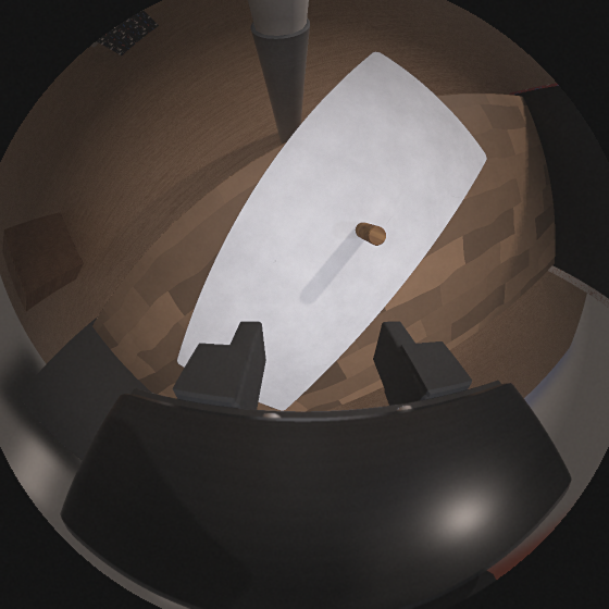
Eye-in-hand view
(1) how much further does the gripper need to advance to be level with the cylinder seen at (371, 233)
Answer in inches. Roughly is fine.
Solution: Approx. 6 in.
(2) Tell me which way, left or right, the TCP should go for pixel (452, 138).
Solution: Easy: right.
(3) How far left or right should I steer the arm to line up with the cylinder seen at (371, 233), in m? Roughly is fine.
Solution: From here, 0.07 m right.
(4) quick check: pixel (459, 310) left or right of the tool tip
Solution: Right, no doubt.
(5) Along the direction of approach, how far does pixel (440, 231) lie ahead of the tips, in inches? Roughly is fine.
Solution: It's 9 in.
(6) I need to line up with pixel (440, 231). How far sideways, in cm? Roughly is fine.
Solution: About 22 cm right, I think.
